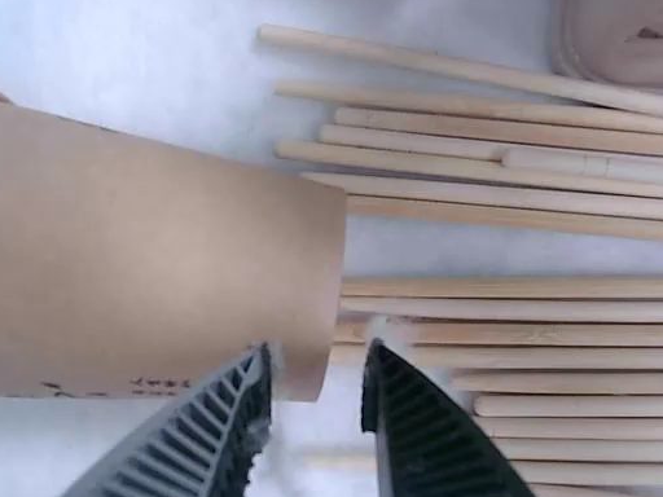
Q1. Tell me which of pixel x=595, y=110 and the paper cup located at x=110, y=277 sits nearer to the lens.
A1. The paper cup located at x=110, y=277

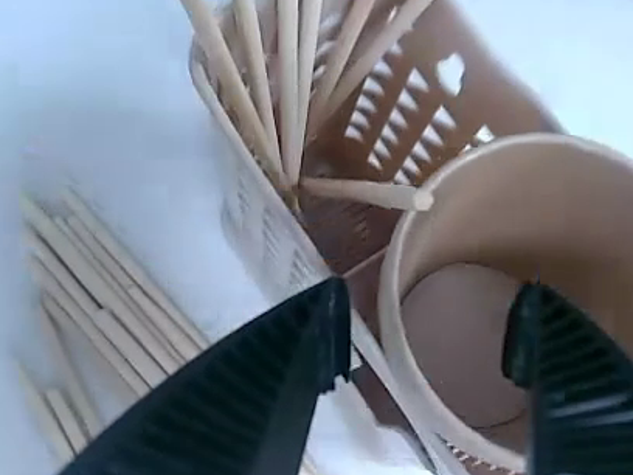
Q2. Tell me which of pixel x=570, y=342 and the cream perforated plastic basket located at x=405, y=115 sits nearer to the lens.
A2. Pixel x=570, y=342

